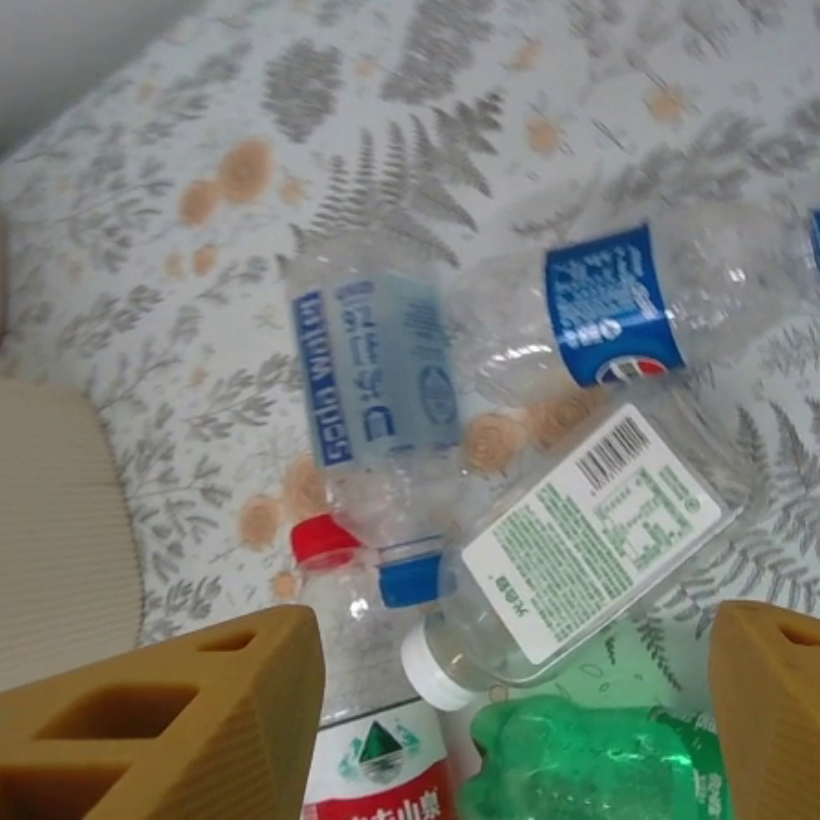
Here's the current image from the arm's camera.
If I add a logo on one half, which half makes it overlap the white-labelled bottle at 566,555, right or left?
right
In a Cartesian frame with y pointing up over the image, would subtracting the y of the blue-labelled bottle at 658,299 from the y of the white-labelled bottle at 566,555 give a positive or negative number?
negative
